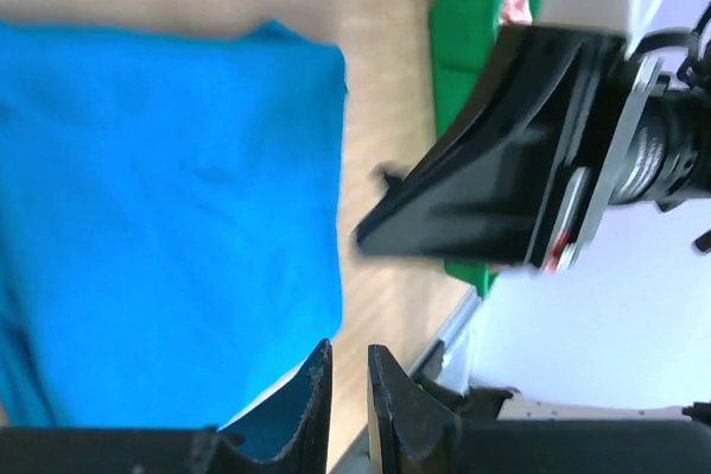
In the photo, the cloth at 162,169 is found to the left of the gripper.
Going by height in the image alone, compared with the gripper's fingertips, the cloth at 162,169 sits higher.
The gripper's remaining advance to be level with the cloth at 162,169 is 0.08 meters.
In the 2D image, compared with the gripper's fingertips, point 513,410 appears lower.
